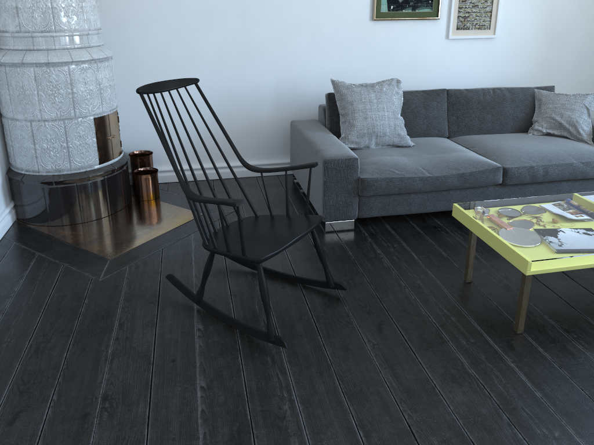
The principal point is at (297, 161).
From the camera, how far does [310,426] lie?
1726mm

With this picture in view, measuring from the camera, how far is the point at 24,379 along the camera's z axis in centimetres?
194

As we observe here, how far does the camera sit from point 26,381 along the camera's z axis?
1.93 m

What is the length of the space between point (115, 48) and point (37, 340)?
2.17 meters

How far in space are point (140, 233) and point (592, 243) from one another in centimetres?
957

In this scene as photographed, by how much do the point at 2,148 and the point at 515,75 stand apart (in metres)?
3.96

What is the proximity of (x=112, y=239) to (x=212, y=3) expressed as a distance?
1.80 meters

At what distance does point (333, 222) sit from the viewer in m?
3.14

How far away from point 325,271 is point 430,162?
121 cm

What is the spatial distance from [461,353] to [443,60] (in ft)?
8.89

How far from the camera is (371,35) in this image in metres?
4.01

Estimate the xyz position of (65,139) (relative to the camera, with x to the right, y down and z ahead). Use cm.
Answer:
(-141, -14, 312)

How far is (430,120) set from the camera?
152 inches

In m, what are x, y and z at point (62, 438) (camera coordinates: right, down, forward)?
(-0.77, 0.91, 1.68)

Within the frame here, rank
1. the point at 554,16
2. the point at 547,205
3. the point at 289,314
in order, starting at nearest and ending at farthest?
the point at 289,314, the point at 554,16, the point at 547,205

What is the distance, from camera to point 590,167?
3357 millimetres

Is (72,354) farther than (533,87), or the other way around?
(533,87)

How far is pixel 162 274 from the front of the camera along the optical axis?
267cm

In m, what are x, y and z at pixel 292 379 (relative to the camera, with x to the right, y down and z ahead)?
(-0.02, 0.83, 1.94)

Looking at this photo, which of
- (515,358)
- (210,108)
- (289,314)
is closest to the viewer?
(515,358)

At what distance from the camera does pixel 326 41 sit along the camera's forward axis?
3.95 meters

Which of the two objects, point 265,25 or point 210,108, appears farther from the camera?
point 265,25

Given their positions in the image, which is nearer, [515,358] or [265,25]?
[515,358]
